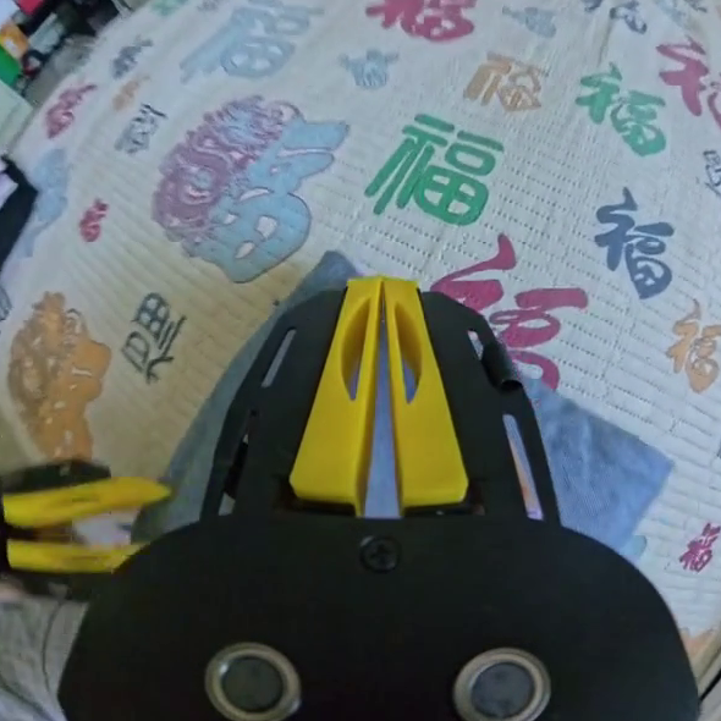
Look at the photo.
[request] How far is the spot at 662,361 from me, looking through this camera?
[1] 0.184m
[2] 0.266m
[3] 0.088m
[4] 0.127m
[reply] 1
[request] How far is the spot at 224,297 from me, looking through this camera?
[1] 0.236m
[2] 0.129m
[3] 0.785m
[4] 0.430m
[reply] 1
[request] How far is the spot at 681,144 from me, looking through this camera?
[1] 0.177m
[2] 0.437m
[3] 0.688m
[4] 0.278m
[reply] 1
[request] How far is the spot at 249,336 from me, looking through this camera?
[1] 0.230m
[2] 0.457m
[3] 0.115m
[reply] 1
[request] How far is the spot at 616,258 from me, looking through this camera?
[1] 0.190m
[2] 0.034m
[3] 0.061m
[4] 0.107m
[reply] 1
